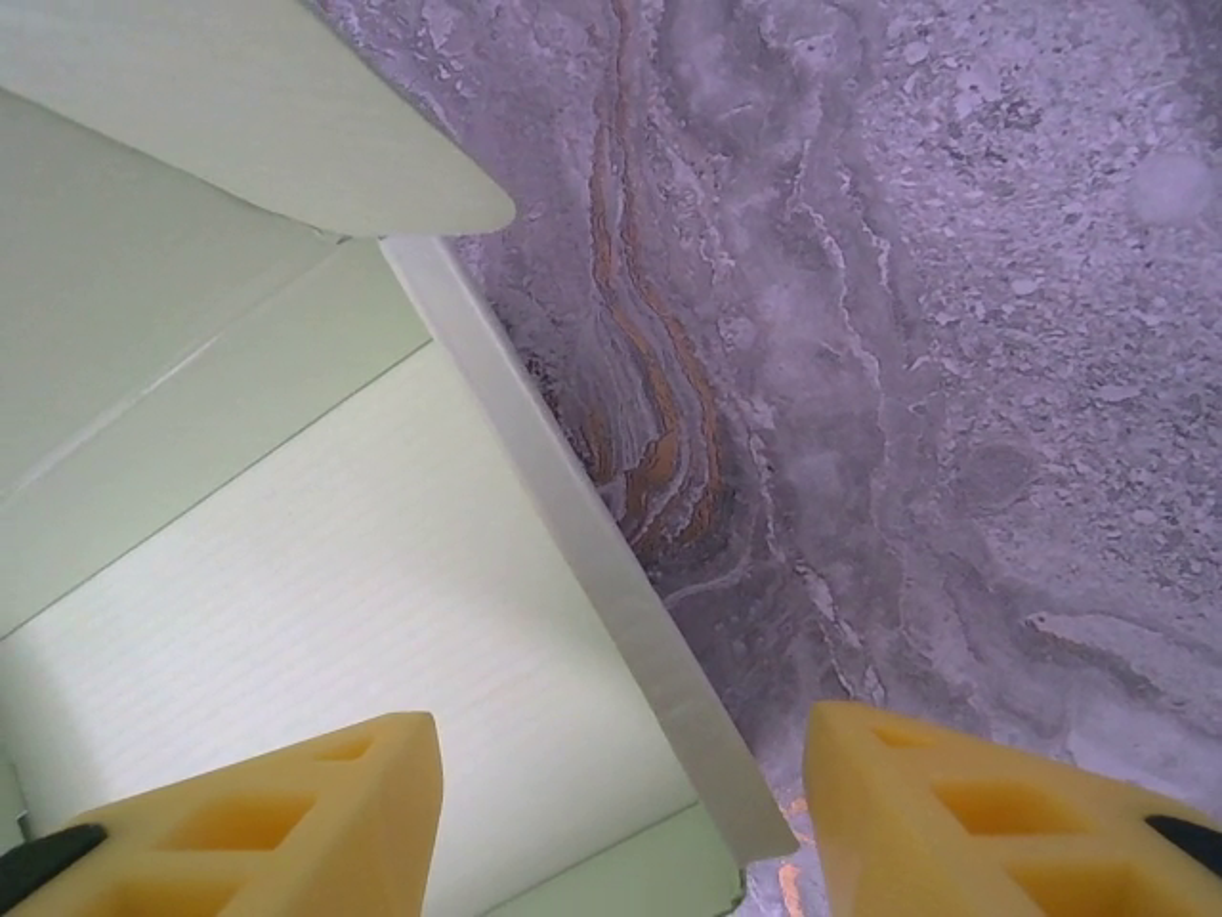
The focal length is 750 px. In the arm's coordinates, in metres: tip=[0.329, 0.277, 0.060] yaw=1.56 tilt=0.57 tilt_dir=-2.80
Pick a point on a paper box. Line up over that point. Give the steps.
Paper box: at (298, 511)
Where the gripper would land: (671, 676)
Offset right in the image ≈ -0.072 m
Offset up in the image ≈ 0.031 m
Image right, in the arm's axes = (cos(yaw), sin(yaw)) = (cos(1.56), sin(1.56)) = (0.011, 1.000)
Image up, in the arm's axes = (-sin(yaw), cos(yaw)) = (-1.000, 0.011)
Move = offset right × image right + offset up × image up = -0.072 × (0.011, 1.000) + 0.031 × (-1.000, 0.011) = (-0.032, -0.072) m
New position = tip + move = (0.329, 0.277) + (-0.032, -0.072) = (0.297, 0.205) m
Distance to move = √((-0.032)² + (-0.072)²) = 0.079 m
Lined up before moving (within 0.02 m)? 0.079 ≥ 0.02, so no
